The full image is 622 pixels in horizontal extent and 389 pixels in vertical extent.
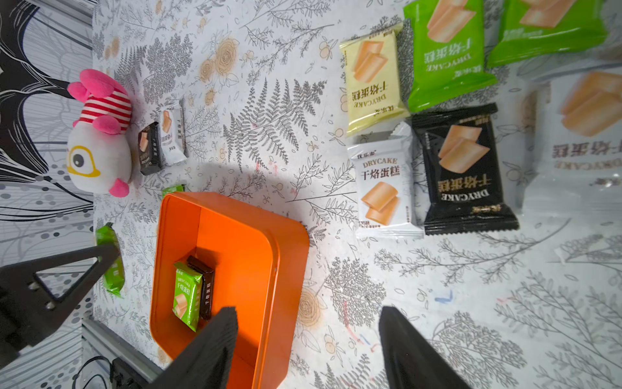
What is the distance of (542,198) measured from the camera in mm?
139

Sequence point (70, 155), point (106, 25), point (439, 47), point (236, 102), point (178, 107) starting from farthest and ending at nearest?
1. point (106, 25)
2. point (70, 155)
3. point (178, 107)
4. point (236, 102)
5. point (439, 47)

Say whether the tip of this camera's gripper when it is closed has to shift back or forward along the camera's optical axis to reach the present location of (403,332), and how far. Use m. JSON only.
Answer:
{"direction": "back", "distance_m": 0.019}

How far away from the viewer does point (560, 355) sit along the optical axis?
0.142 meters

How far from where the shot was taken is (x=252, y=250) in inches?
10.72

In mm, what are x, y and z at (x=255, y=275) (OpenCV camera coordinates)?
(-65, 94, 270)

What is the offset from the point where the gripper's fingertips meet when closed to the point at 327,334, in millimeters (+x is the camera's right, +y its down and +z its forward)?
(19, 84, 130)

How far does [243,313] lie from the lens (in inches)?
11.08

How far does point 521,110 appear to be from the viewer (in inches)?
5.92

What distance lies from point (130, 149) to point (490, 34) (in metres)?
0.564

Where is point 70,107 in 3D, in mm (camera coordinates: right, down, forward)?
(-602, -205, 552)

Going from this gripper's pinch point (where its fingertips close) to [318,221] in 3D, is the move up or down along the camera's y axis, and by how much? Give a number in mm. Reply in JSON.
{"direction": "up", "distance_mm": 24}

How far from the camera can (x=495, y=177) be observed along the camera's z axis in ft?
0.475

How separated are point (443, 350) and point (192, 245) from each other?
31.7cm

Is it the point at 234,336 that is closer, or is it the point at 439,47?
the point at 234,336

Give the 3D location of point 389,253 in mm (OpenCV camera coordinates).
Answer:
(73, 48, 194)

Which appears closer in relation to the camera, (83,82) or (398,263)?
(398,263)

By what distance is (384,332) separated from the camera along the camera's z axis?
9.2cm

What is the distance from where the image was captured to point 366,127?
191 mm

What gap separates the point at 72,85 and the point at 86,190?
0.177 meters

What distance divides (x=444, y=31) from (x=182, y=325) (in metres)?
0.418

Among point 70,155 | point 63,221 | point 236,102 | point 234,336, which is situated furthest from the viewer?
point 63,221

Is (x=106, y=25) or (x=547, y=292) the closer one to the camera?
(x=547, y=292)

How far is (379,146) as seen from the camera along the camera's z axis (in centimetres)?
18.4

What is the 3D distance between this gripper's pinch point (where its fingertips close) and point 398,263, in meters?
0.123

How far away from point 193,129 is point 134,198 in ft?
0.702

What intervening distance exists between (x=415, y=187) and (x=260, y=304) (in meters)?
0.215
